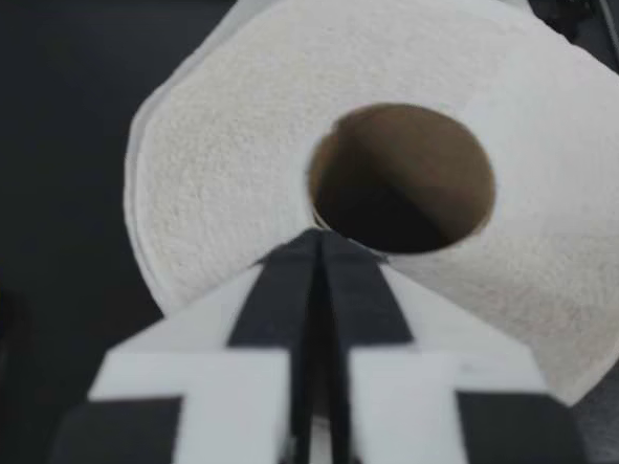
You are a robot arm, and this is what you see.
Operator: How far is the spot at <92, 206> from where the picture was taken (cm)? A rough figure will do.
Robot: 36 centimetres
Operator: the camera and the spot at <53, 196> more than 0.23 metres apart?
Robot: yes
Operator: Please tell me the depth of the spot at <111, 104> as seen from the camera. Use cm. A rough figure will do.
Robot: 39 centimetres
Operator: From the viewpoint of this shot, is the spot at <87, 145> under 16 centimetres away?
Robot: no
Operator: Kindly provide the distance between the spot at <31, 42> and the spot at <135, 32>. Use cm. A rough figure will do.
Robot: 6 centimetres
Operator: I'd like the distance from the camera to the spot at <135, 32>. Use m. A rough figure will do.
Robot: 0.41 metres
